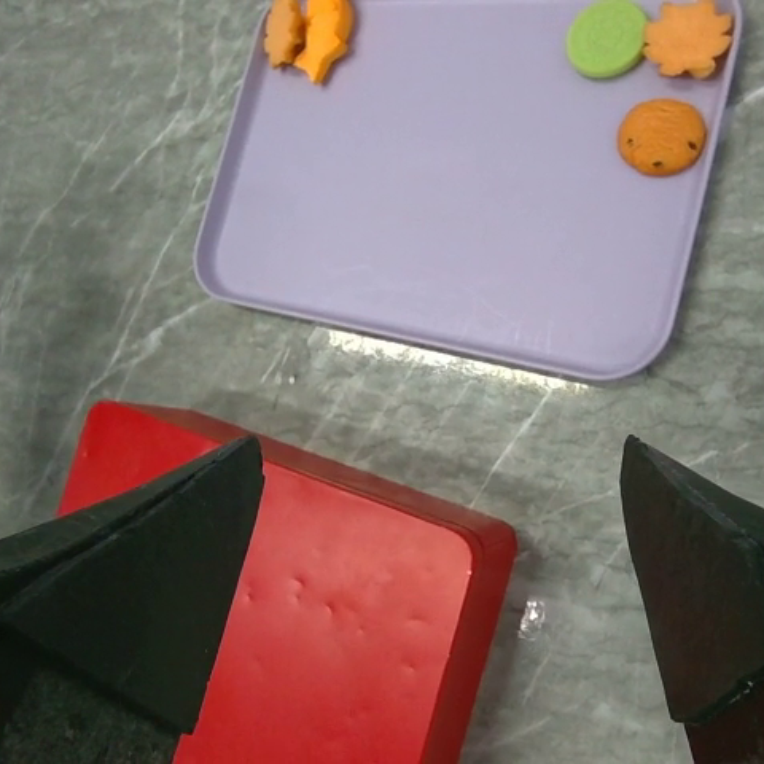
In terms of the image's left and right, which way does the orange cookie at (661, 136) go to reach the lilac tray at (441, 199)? left
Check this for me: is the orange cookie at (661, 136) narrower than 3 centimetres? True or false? false
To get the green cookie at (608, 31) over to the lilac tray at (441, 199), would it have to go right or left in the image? left
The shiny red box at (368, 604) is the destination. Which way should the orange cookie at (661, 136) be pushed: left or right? left
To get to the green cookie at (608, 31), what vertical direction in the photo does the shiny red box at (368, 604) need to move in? up
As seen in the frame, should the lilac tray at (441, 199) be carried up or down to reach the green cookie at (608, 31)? up
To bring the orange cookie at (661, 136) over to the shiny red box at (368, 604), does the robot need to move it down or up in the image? down
